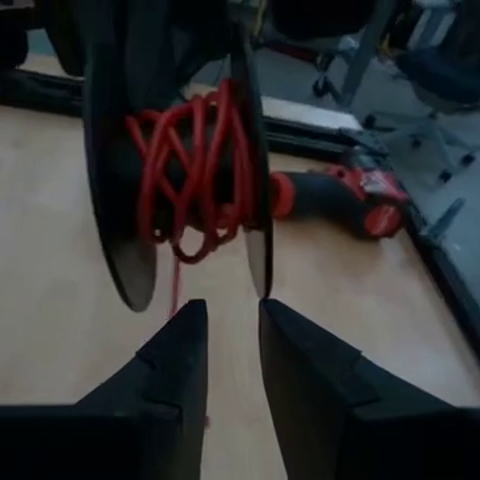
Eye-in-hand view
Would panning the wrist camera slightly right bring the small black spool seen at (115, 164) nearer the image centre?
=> No
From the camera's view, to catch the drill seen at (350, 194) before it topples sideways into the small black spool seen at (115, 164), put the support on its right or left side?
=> Left
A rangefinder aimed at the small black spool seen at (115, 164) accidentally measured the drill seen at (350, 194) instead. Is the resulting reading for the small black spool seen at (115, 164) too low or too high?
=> Too high
